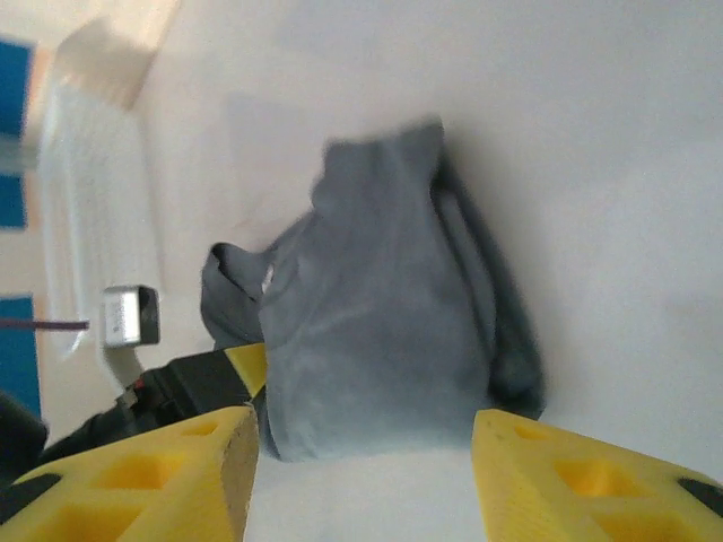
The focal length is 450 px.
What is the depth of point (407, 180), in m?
0.207
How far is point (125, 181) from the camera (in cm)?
63.8
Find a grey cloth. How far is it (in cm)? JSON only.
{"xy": [388, 316], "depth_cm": 20.3}
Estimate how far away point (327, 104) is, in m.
0.299
